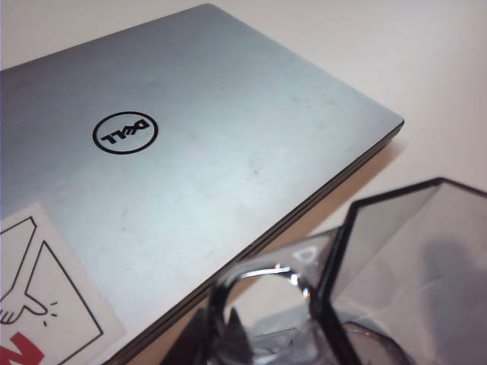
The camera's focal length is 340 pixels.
Question: What's the actual width across the round logo? A rough figure will do. Reply in plain English.
Answer: About 4 cm, judging by the image.

Question: Roughly how far is the slim silver-grey laptop located at (171, 140) from the round logo located at (125, 132) in the actual scene? A rough figure will do. Reply in plain English.
Answer: Close to 3 cm.

Question: Say the depth of the round logo. A rough figure will do. Reply in plain English.
Answer: 22 cm from the camera.

